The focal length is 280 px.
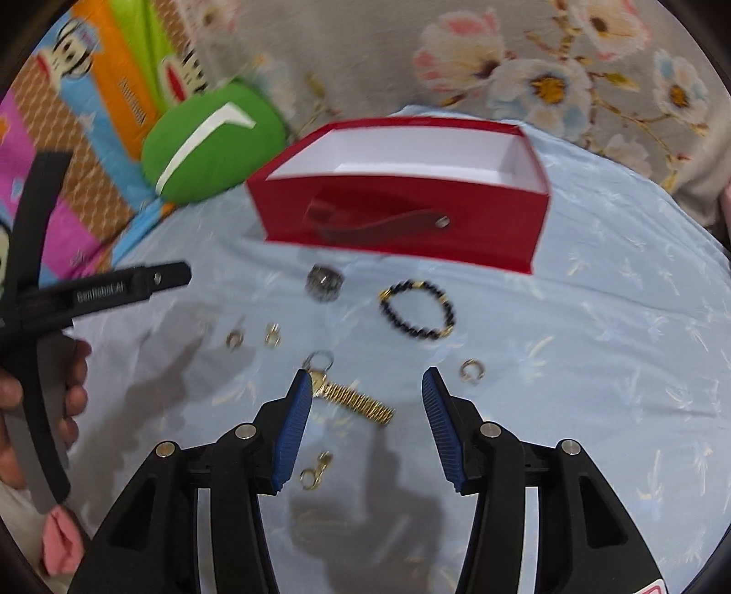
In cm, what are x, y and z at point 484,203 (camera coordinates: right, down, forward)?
(10.1, -9.0, 21.9)

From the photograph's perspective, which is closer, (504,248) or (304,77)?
(504,248)

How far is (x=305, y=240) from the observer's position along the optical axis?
33.3 cm

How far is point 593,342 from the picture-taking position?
190 mm

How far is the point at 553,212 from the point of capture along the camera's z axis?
0.32 m

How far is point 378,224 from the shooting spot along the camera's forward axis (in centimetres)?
24.6

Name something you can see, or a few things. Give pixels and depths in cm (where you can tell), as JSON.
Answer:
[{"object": "red box", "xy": [457, 228], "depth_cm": 25.0}, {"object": "black bead bracelet", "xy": [418, 308]}]

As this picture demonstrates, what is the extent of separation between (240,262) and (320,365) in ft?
0.65

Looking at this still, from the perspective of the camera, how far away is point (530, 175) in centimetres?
26.9

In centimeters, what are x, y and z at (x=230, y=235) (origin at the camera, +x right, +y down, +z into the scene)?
(-21.0, -11.0, 39.0)

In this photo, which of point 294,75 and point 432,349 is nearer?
point 432,349

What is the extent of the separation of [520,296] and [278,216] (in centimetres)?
28.0

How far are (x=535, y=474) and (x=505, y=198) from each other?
213 mm

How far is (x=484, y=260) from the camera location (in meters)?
0.27

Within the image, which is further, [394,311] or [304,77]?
[304,77]

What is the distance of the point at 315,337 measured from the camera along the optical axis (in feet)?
0.78

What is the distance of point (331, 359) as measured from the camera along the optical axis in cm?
22.2

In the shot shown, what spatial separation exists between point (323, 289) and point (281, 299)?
1.92 inches
